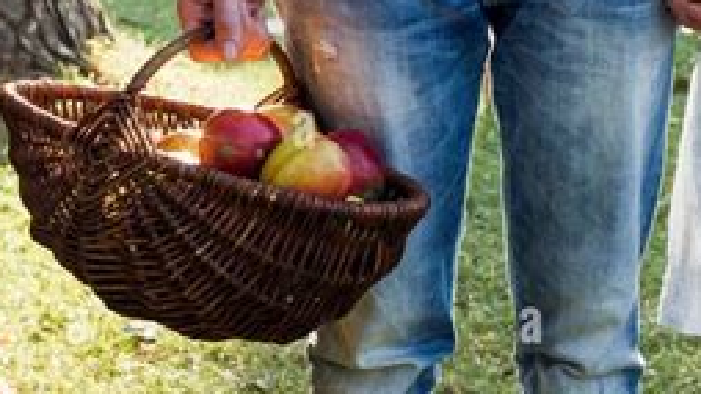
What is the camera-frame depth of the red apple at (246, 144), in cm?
219.3
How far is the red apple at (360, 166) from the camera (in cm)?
220.7
